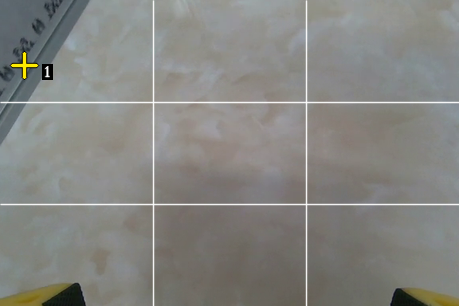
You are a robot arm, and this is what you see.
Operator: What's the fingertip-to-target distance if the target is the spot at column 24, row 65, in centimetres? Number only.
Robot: 30.1
